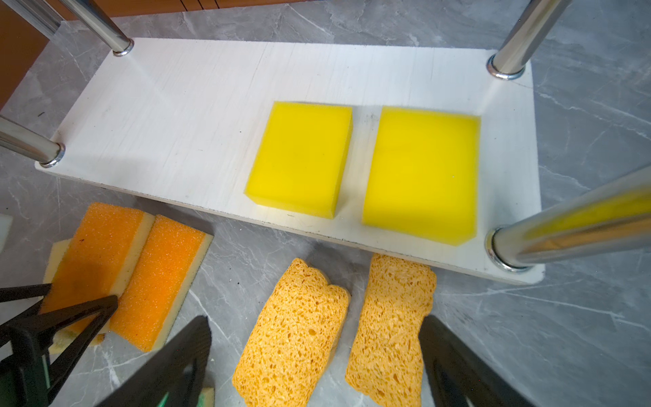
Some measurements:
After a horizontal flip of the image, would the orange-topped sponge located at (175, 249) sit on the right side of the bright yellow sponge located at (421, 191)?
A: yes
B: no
A

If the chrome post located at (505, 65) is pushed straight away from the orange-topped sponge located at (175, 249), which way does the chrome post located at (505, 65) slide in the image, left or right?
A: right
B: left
A

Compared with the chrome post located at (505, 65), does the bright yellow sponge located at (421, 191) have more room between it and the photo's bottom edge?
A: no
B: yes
A

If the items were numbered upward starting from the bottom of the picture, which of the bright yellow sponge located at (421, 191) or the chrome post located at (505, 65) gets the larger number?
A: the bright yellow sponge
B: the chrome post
B

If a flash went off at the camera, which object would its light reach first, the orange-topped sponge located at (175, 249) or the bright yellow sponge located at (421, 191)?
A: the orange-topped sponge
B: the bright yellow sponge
B

